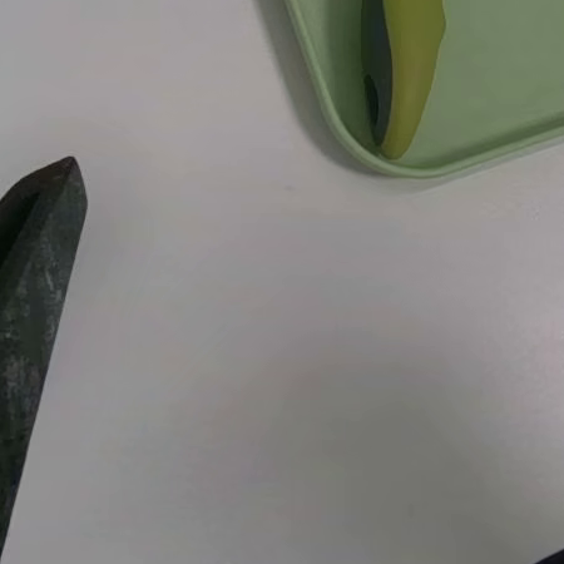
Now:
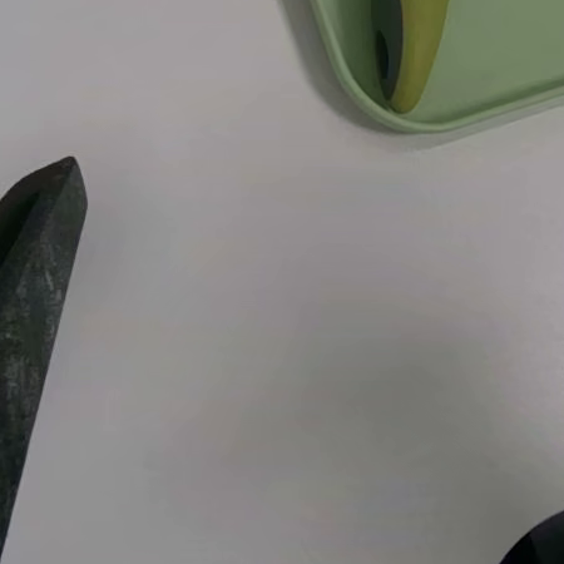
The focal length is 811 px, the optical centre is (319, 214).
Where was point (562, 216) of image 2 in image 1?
[554, 257]
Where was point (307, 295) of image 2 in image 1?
[297, 340]
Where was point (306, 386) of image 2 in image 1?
[295, 432]
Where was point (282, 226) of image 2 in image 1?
[272, 271]
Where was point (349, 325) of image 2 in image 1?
[338, 370]
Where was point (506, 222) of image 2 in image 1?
[498, 264]
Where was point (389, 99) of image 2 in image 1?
[378, 145]
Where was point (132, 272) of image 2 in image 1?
[121, 320]
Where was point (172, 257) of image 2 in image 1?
[161, 304]
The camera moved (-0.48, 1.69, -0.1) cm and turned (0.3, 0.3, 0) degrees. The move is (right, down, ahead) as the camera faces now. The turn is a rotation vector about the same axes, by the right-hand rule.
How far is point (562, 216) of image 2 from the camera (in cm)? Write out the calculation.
Match in image 1: (554, 257)
Lens distortion: small
Corrected for the turn = (554, 257) rotated by (-0.3, -0.3, 0) degrees = (549, 261)
Disparity in y = 261 - 216 = 45 px
Pixels from centre = 261 - 214 = 47 px
Depth = (focal length * move down - pixels from centre * move ahead) / disparity = (811 * 1.69 - 47 * (-0.1)) / 45 = (1370.59 - (-4.7)) / 45 = 1375.29 / 45 = 30.6 cm
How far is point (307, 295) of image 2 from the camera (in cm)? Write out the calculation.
Match in image 1: (297, 340)
Lens distortion: small
Corrected for the turn = (297, 340) rotated by (-0.3, -0.3, 0) degrees = (293, 344)
Disparity in y = 344 - 295 = 49 px
Pixels from centre = 344 - 214 = 130 px
Depth = (focal length * move down - pixels from centre * move ahead) / disparity = (811 * 1.69 - 130 * (-0.1)) / 49 = (1370.59 - (-13)) / 49 = 1383.59 / 49 = 28.2 cm
